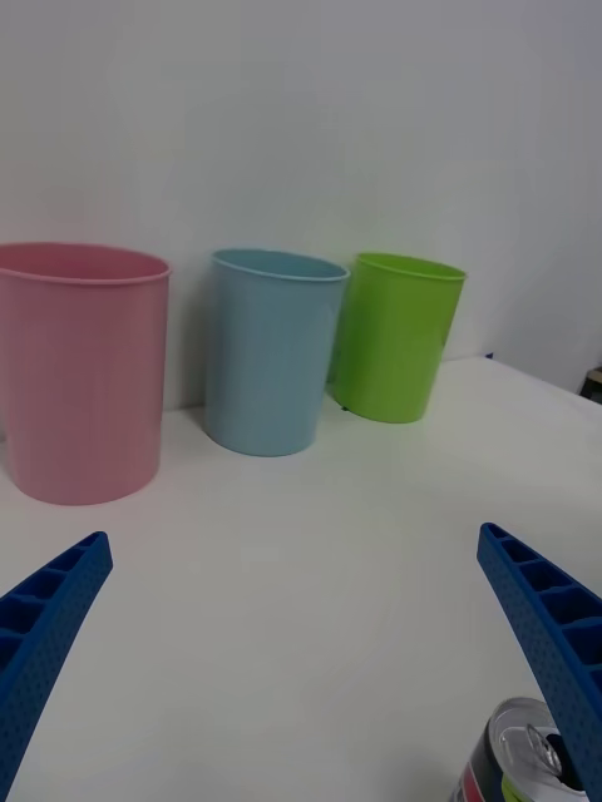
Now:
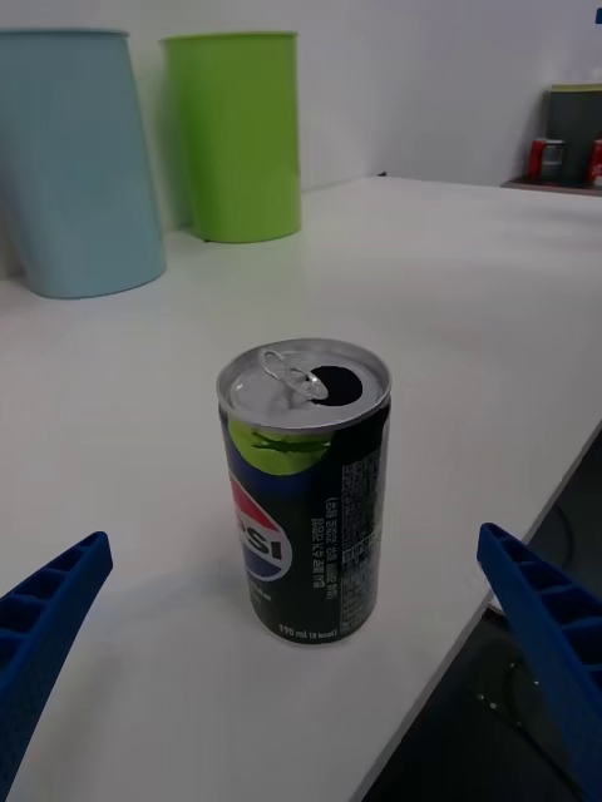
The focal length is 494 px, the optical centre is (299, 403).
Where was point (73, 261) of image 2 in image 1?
[254, 427]
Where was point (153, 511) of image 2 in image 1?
[347, 734]
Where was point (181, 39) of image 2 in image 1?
[377, 266]
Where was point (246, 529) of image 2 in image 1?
out of view
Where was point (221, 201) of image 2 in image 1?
[369, 383]
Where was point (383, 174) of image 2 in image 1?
[490, 356]
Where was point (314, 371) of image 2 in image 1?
[549, 738]
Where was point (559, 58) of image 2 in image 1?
out of view
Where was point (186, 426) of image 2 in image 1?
[359, 643]
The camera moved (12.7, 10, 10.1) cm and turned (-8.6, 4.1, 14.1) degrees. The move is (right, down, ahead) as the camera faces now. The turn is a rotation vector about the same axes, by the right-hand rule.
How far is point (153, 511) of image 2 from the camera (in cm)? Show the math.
In image 1: (347, 734)
Lens distortion: small
Without the rotation = (347, 734) rotated by (8.6, -4.1, -14.1) degrees = (373, 619)
Disparity in x = 373 - 153 = 220 px
Pixels from centre = 373 - 299 = 74 px
Depth = (focal length · move right - pixels from centre · move ahead) / disparity = (494 · 12.7 - 74 · 10.1) / 220 = (6273.8 - 747.4) / 220 = 5526.4 / 220 = 25.1 cm
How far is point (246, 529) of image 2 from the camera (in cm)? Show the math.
In image 1: out of view, so can't triangulate
Depth by eye ≈ 16.2 cm
